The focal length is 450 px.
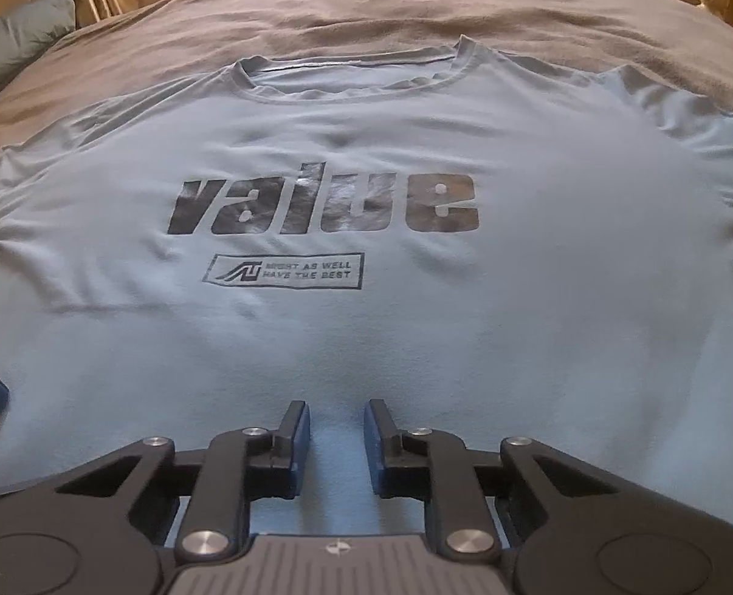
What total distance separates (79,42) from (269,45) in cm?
60.1

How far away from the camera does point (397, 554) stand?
5.5cm

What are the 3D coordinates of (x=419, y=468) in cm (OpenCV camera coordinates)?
(1.1, 3.5, 8.8)

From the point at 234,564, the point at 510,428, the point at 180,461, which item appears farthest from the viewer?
the point at 510,428

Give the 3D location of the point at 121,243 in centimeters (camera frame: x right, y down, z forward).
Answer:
(-14.2, -3.2, 23.6)

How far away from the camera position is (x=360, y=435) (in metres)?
0.159

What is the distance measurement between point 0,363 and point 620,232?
34.2 centimetres

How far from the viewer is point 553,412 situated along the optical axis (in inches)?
6.14

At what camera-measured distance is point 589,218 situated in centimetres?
21.3

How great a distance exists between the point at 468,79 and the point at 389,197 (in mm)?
162

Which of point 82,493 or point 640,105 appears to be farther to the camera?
point 640,105

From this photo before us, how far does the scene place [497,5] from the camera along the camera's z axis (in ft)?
1.504

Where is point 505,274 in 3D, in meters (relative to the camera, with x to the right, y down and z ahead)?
(0.062, -0.010, 0.196)

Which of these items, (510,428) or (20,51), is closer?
(510,428)

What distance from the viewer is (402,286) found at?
0.198 m

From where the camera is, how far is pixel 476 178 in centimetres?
23.9

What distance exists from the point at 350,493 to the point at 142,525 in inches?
3.73

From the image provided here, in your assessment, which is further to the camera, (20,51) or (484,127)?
(20,51)

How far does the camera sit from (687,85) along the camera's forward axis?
325 millimetres

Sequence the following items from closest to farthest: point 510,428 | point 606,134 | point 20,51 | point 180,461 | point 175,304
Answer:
point 180,461 → point 510,428 → point 175,304 → point 606,134 → point 20,51

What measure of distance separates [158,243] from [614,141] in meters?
0.292

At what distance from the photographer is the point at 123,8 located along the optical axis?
4.049 feet

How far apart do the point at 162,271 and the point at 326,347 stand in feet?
0.336
